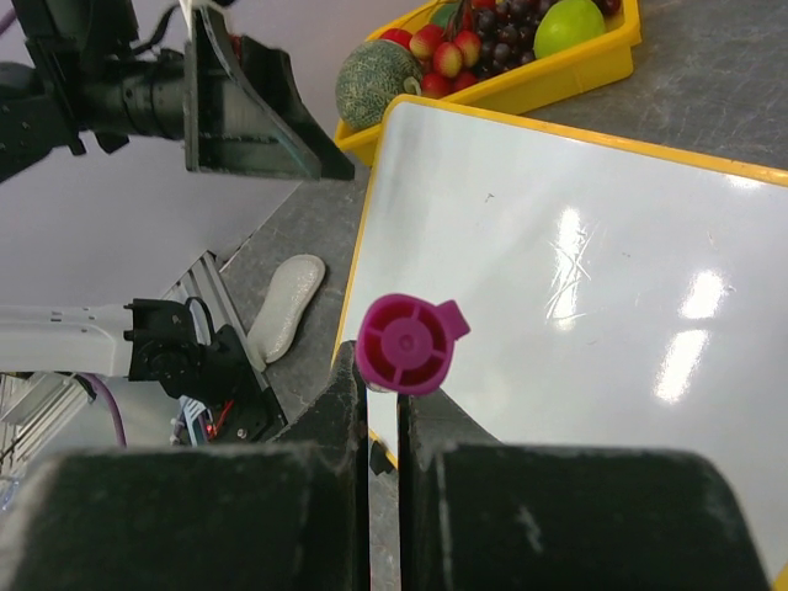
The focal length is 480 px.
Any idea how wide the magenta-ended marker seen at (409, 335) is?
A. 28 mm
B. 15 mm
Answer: B
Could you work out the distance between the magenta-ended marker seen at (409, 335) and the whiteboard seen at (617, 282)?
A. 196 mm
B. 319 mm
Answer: A
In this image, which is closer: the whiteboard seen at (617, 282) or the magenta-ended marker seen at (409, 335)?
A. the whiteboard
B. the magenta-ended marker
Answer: B
